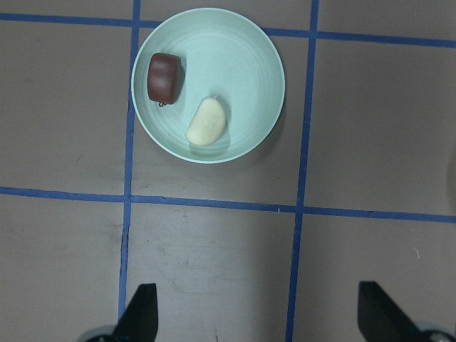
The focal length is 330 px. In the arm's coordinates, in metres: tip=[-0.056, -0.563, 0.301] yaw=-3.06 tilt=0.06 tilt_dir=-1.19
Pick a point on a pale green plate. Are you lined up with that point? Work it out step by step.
Pale green plate: at (231, 64)
Spot straight below the gripper: (243, 202)
Gap right in the image ≈ -0.014 m
Gap up in the image ≈ 0.190 m
Image right, in the arm's axes = (cos(yaw), sin(yaw)) = (cos(-3.06), sin(-3.06)) = (-0.997, -0.082)
Image up, in the arm's axes = (-sin(yaw), cos(yaw)) = (0.082, -0.997)
Move = gap right × image right + gap up × image up = -0.014 × (-0.997, -0.082) + 0.190 × (0.082, -0.997) = (0.030, -0.188) m
Goal = tip + move = (-0.056, -0.563) + (0.030, -0.188) = (-0.026, -0.751) m
Distance to move = √(0.030² + (-0.188)²) = 0.190 m
Lined up (within 0.02 m)? 0.190 ≥ 0.02, so no
